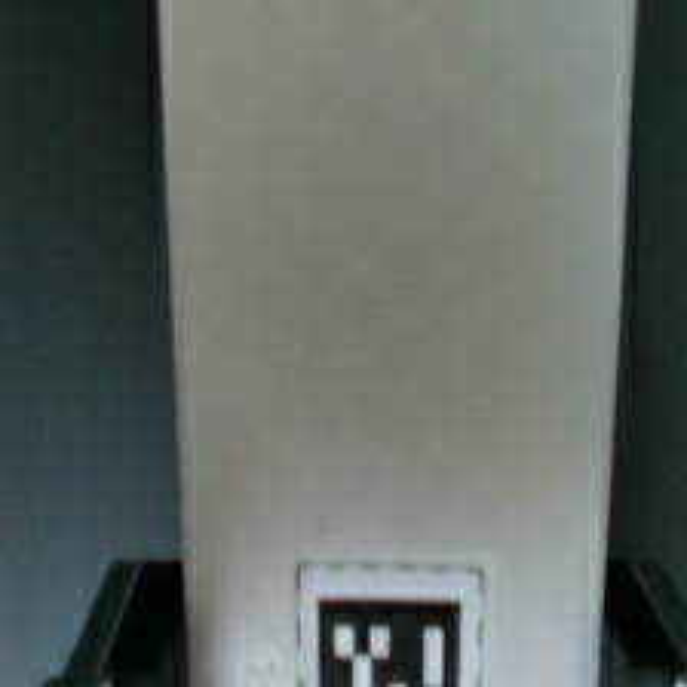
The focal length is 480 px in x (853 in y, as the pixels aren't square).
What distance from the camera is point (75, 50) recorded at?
0.12 meters

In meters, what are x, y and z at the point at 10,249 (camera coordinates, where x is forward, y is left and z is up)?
(0.120, 0.084, 0.012)

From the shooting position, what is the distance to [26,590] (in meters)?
0.13

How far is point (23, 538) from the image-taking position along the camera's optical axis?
12.8 centimetres

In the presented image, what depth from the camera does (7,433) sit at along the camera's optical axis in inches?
4.92

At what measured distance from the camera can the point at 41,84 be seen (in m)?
0.12

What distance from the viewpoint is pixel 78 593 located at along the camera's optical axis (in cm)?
12.8

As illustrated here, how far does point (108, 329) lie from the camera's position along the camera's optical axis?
0.400 feet

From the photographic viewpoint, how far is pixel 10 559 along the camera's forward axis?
12.8 cm

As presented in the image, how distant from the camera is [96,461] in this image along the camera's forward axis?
0.411 ft
